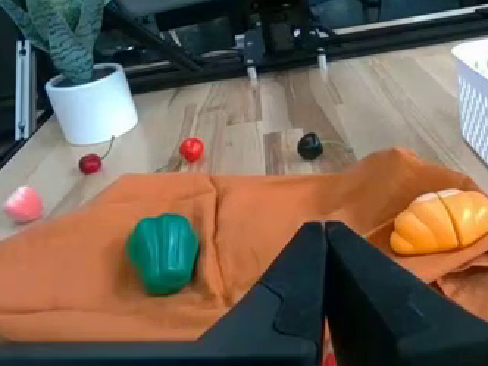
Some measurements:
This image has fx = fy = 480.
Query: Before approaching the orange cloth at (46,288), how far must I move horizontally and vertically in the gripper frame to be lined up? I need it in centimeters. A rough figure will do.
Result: Go 17 cm to the left and 14 cm down.
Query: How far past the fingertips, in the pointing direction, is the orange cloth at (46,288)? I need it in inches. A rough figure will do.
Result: Still 7 in.
